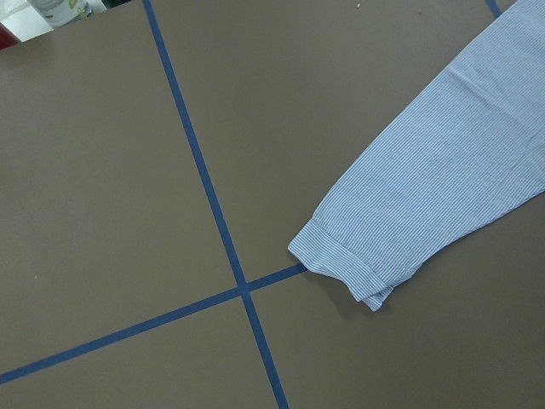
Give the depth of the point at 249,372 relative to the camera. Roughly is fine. About 16 inches.
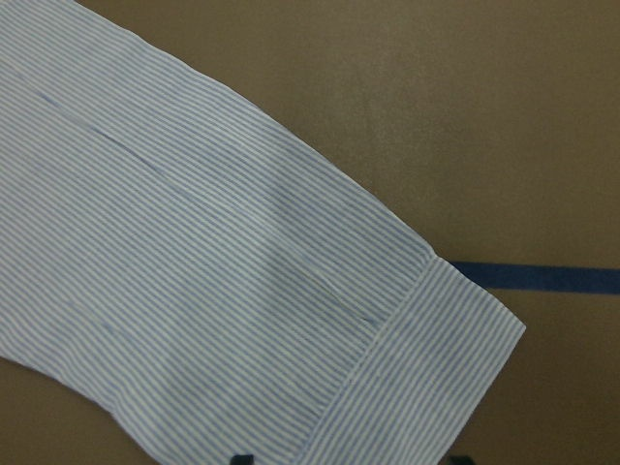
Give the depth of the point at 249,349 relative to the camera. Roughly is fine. About 7 inches.
